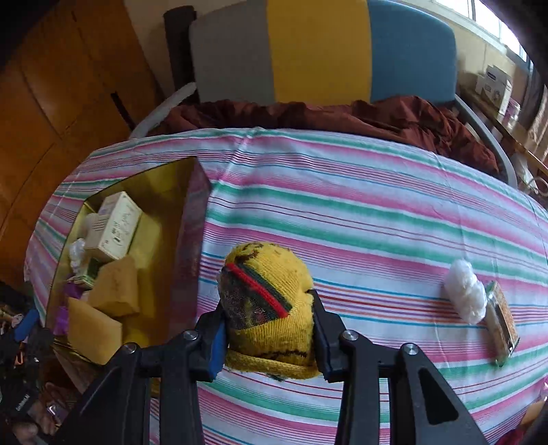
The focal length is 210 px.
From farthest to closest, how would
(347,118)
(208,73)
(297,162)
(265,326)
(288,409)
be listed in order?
(208,73) → (347,118) → (297,162) → (288,409) → (265,326)

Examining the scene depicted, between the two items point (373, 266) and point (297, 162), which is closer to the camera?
point (373, 266)

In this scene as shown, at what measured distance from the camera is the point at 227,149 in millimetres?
335

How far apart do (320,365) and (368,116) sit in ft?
1.67

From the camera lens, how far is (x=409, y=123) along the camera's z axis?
344 mm

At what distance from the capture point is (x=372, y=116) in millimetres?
384

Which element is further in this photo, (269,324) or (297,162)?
(297,162)

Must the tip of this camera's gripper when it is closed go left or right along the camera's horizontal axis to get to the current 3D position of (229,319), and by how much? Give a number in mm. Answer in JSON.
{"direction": "left", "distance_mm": 19}

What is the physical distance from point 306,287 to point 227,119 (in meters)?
0.47

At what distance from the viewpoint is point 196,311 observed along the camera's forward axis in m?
0.20

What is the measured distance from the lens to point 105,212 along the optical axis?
24.2 centimetres

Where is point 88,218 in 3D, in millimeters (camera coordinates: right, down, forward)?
(-313, -34, 264)

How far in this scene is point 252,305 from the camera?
81 millimetres

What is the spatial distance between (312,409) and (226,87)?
103.2 cm

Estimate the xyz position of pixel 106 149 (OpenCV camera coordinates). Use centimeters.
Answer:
(-56.8, -31.1, 52.0)

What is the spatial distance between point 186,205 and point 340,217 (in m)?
0.17

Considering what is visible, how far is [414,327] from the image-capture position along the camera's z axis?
16.1 centimetres

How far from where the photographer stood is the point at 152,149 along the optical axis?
1.333 ft

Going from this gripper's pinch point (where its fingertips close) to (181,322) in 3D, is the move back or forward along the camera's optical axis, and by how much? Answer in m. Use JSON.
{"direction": "forward", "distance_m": 0.035}

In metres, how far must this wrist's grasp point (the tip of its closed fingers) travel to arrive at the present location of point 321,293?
0.08

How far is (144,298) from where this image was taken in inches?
8.65

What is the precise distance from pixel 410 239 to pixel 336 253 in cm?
9.7

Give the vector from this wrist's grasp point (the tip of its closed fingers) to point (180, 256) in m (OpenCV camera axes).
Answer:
(-0.083, -0.020, 0.051)

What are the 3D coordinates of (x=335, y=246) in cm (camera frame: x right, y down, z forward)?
(7.0, 0.8, 21.9)

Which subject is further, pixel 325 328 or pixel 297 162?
pixel 297 162

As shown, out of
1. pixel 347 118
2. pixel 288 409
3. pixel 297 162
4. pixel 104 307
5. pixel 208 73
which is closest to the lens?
pixel 288 409

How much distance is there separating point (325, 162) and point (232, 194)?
14.2 cm
